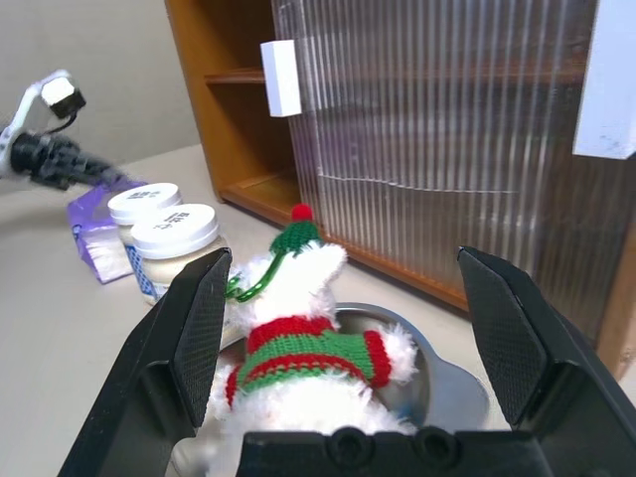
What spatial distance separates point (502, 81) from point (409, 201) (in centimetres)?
10.0

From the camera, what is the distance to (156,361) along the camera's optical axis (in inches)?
2.64

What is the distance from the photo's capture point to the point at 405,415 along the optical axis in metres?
0.199

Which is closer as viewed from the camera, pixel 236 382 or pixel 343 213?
pixel 236 382

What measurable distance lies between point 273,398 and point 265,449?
0.115m

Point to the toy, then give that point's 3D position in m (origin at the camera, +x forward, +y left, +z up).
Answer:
(297, 327), at (0.189, 0.007, -0.043)

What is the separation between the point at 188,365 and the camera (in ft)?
0.243

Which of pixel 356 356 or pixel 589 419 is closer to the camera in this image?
pixel 589 419

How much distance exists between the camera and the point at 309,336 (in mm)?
189

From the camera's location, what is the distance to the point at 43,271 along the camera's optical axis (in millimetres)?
420

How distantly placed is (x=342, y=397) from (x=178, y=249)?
0.149 metres

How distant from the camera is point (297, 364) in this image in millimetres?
174

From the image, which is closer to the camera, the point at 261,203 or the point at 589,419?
the point at 589,419

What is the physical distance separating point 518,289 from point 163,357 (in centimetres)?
7.1

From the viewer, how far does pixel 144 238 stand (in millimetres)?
260

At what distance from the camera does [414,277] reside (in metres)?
0.307

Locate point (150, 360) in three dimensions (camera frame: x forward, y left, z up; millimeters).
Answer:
(67, 28, -21)

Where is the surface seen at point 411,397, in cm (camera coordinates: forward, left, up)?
(20.4, -5.1, -8.3)
